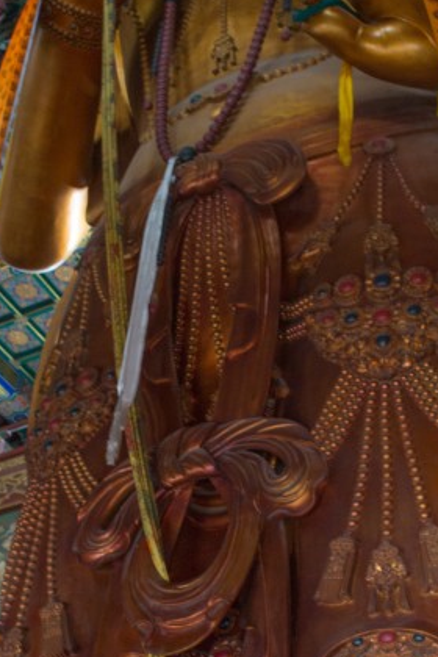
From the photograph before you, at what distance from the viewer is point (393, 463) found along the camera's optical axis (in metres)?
1.67

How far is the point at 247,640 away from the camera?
1595 millimetres

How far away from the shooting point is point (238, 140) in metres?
2.22

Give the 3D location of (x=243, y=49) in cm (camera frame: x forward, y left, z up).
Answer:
(248, -5, 55)

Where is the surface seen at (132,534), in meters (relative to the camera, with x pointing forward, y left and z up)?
(1.79, 0.12, -0.29)

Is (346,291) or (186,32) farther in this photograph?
(186,32)

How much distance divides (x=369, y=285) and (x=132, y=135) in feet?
2.66

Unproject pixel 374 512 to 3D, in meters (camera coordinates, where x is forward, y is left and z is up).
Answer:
(1.63, -0.20, -0.24)

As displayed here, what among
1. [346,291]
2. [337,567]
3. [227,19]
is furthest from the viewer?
[227,19]

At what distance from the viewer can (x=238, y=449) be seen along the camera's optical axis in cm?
173

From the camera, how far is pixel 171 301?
2.07 meters

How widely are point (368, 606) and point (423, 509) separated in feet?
0.51

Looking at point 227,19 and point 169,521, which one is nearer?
point 169,521

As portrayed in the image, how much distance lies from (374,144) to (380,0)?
23 centimetres

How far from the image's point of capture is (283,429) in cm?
172

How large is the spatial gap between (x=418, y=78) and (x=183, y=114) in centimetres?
57

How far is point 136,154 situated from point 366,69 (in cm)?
59

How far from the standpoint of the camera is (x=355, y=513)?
1.63 meters

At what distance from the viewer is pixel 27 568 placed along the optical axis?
74.9 inches

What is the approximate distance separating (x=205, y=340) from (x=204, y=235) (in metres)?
0.18

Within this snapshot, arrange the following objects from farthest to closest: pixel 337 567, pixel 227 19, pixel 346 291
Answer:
pixel 227 19
pixel 346 291
pixel 337 567

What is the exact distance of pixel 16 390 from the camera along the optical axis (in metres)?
7.51
